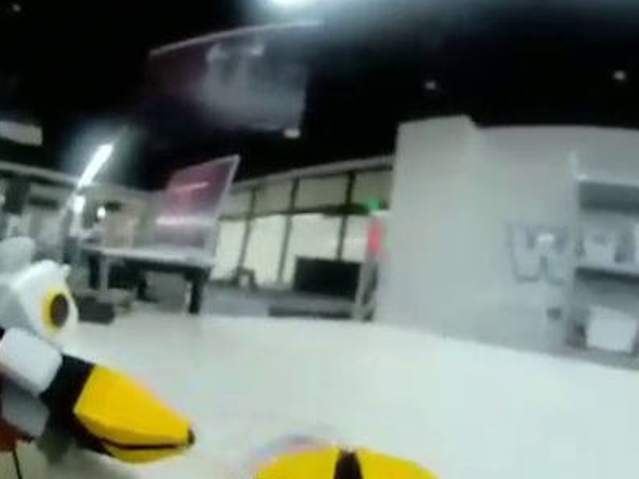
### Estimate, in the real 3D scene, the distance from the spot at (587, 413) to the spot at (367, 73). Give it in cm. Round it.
About 339 cm

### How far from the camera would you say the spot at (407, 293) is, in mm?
About 3212 mm

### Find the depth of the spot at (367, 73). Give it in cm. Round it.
About 312 cm

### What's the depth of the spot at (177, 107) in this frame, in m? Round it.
About 0.86 m

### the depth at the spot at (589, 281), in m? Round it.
About 2.04 m

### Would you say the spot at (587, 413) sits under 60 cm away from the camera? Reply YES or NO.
YES

